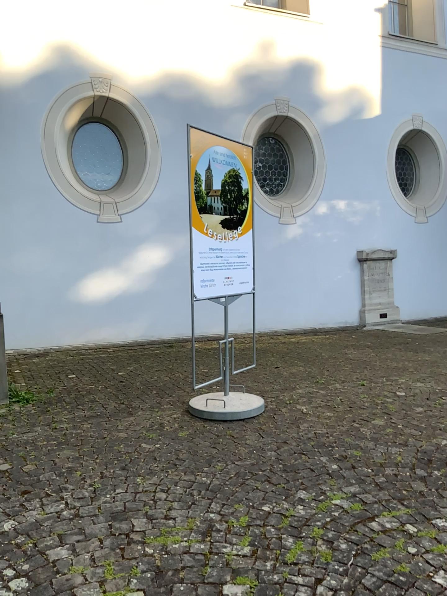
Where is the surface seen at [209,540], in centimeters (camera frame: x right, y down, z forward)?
(-6, 111, 220)

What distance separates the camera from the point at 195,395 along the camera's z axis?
437cm

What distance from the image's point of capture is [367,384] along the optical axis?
4.81m

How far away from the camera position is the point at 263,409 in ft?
13.3

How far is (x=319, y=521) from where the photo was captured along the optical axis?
234 cm

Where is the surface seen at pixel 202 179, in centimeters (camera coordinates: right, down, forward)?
(-16, -89, 390)

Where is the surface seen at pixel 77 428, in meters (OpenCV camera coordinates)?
(-1.07, 1.01, 3.63)

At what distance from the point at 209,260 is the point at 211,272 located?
100mm

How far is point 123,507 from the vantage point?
8.14 feet

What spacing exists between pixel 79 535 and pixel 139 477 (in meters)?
0.62

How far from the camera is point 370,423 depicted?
12.2ft

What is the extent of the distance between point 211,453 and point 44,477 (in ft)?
3.33

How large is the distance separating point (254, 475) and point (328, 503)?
1.62 ft

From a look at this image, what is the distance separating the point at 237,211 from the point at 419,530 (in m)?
2.85

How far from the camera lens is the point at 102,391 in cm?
470

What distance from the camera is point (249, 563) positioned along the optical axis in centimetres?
204

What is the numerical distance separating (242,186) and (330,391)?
2.05 metres

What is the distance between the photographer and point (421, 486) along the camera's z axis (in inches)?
107
